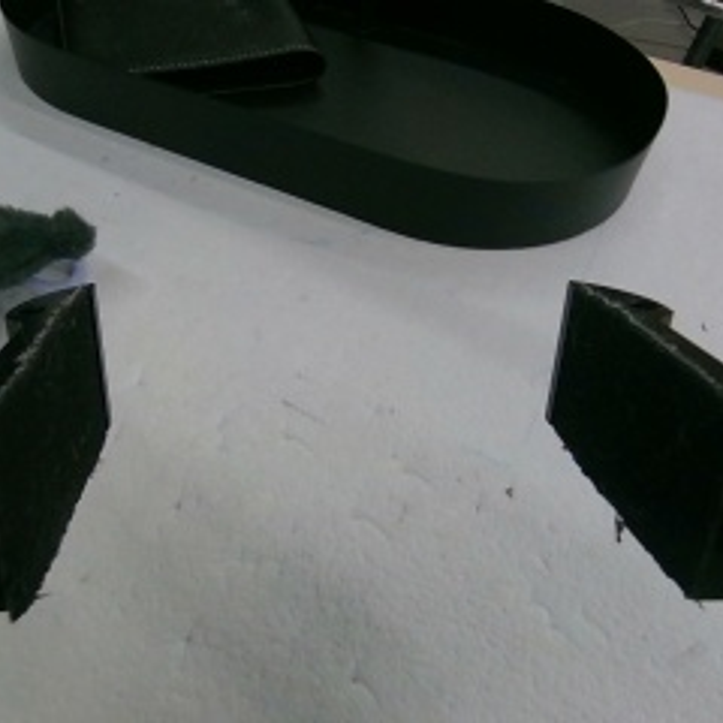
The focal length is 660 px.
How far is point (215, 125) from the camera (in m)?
0.245
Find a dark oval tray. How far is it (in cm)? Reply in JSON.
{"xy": [471, 131], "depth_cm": 28.1}
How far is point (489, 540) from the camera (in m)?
0.164
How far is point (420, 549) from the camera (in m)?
0.162
